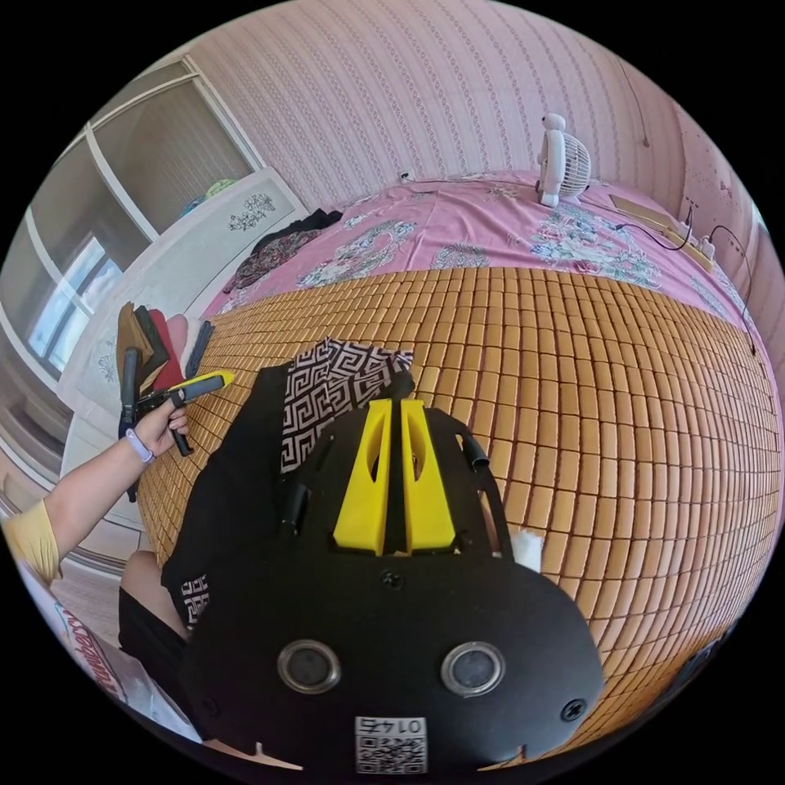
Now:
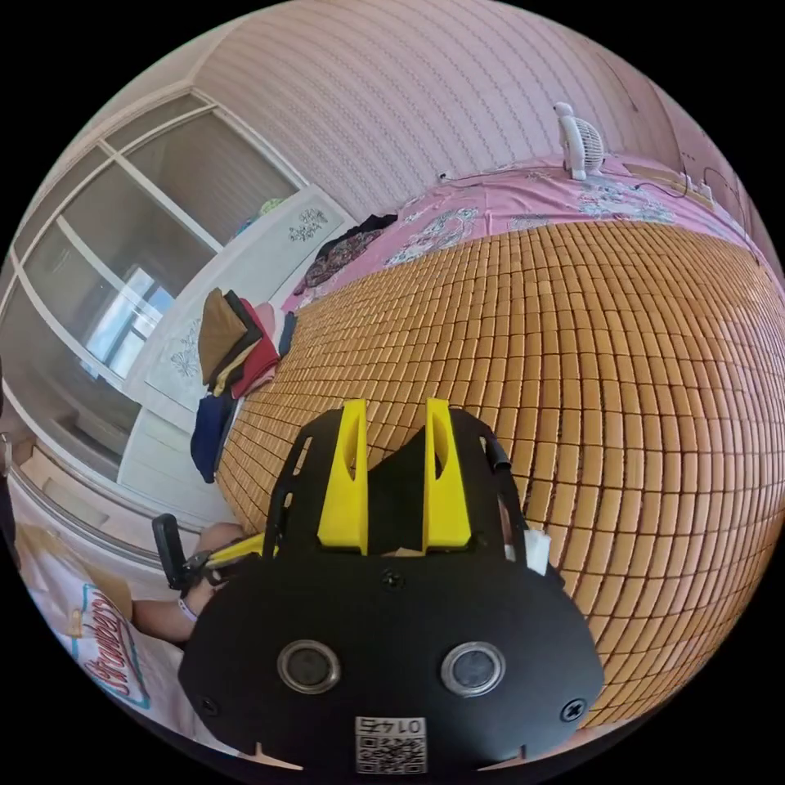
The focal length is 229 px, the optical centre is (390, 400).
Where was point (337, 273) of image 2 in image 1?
[262, 278]
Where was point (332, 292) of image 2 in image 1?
[247, 304]
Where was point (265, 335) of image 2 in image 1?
[172, 356]
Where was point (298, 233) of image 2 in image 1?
[239, 222]
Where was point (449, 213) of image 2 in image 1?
[386, 224]
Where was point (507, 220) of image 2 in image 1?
[436, 250]
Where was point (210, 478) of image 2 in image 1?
[133, 497]
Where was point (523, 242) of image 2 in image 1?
[438, 290]
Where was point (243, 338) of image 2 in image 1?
[151, 359]
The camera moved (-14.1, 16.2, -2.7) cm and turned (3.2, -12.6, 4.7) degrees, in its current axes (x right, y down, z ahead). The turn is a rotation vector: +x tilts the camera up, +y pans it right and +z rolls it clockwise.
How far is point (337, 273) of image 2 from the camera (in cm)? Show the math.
In image 1: (262, 278)
Lens distortion: too large to triangulate
Depth by eye ≈ 96.8 cm
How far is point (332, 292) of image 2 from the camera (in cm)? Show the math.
In image 1: (247, 304)
Lens distortion: too large to triangulate
Depth by eye ≈ 83.7 cm
